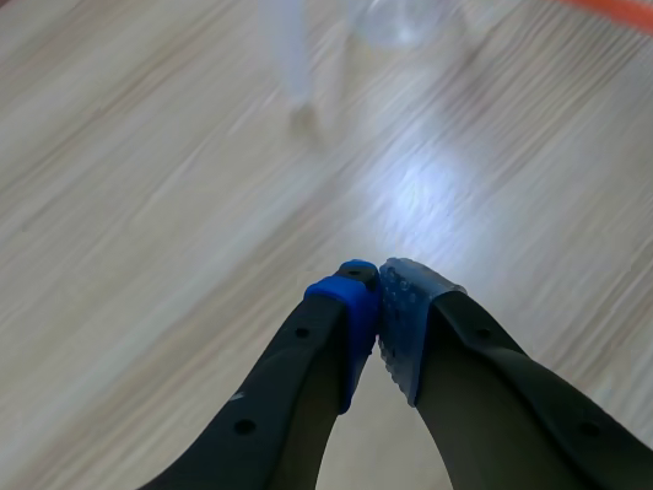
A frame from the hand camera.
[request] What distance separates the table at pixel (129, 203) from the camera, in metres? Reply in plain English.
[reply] It's 0.305m away.
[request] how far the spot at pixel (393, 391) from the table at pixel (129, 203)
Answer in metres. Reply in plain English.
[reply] I'd say 0.201m.
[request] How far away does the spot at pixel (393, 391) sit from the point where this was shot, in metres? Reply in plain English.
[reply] Its depth is about 0.212m.
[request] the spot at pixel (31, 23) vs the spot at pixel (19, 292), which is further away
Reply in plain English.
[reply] The spot at pixel (31, 23), it's more distant.
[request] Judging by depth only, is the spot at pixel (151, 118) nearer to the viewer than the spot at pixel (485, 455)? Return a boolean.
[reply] False
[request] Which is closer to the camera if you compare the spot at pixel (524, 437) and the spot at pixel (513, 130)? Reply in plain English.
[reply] The spot at pixel (524, 437) is nearer the lens.
